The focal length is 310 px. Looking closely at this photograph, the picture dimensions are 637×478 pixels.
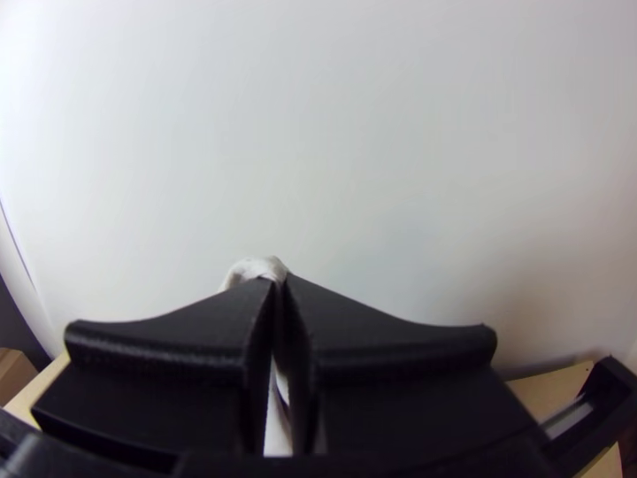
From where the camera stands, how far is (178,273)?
49.3cm

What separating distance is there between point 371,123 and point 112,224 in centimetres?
48.4

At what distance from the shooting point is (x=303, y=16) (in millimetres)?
280

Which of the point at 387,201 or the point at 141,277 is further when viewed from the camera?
the point at 141,277

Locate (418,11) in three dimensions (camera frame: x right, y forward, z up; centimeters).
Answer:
(12.1, 25.5, 24.4)

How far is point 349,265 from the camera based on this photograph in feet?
1.373

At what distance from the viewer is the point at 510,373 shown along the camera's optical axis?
45.2 cm

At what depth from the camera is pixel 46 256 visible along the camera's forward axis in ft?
1.968

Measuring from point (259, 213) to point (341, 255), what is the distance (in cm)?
12.5

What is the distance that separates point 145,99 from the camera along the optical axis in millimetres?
357

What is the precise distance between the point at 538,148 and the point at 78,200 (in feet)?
2.575

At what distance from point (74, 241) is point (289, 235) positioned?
522 mm

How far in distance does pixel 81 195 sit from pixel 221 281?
34.2 cm

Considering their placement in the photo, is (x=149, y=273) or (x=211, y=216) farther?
(x=149, y=273)

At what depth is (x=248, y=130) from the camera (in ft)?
1.172

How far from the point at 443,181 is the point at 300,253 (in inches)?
8.43

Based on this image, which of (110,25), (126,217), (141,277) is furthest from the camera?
(141,277)

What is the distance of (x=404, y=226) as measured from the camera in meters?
0.377

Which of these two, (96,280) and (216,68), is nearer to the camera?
(216,68)

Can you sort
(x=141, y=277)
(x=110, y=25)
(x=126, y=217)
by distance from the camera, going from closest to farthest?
1. (x=110, y=25)
2. (x=126, y=217)
3. (x=141, y=277)

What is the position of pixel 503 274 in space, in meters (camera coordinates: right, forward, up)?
(0.269, 0.379, -0.059)

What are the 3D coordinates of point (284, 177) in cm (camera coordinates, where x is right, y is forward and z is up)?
(-4.3, 37.9, 7.8)

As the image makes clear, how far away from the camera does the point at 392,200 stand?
0.365 m
